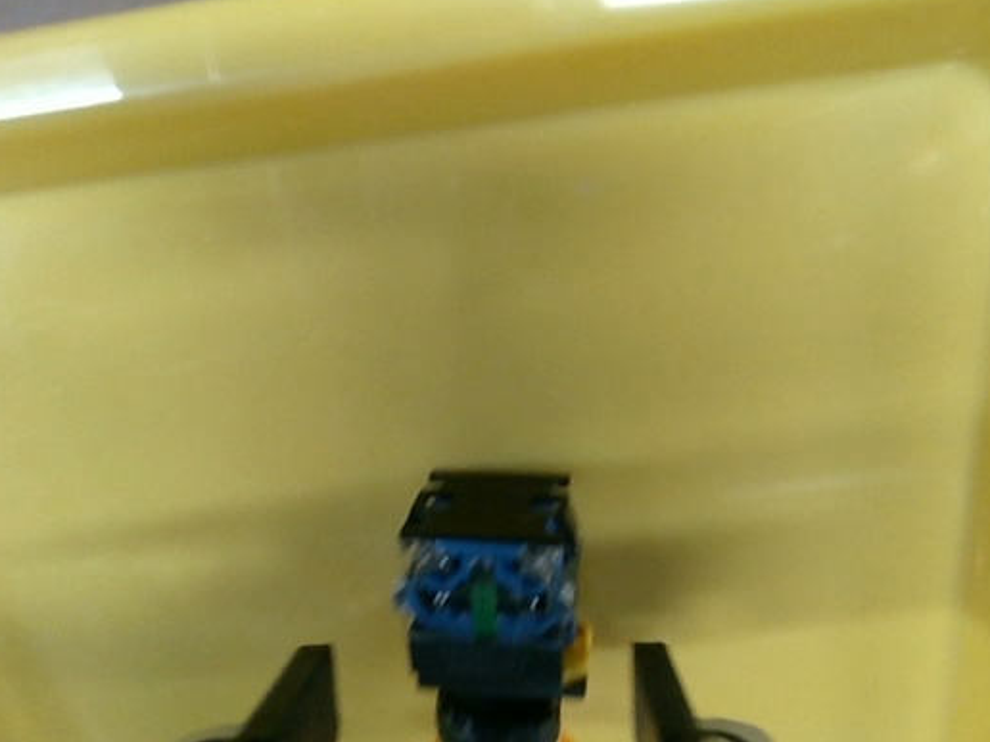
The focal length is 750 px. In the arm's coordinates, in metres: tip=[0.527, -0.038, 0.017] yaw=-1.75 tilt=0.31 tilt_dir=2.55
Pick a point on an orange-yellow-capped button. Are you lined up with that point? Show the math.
Orange-yellow-capped button: at (488, 589)
Where the gripper would land: (483, 679)
Gap right in the image ≈ 0.003 m
Gap up in the image ≈ 0.028 m
Image right, in the arm's axes = (cos(yaw), sin(yaw)) = (cos(-1.75), sin(-1.75)) = (-0.178, -0.984)
Image up, in the arm's axes = (-sin(yaw), cos(yaw)) = (0.984, -0.178)
Move = gap right × image right + gap up × image up = 0.003 × (-0.178, -0.984) + 0.028 × (0.984, -0.178) = (0.027, -0.008) m
Goal = tip + move = (0.527, -0.038) + (0.027, -0.008) = (0.554, -0.046) m
Distance to move = √(0.027² + (-0.008)²) = 0.028 m
Lined up (within 0.02 m)? 0.028 ≥ 0.02, so no
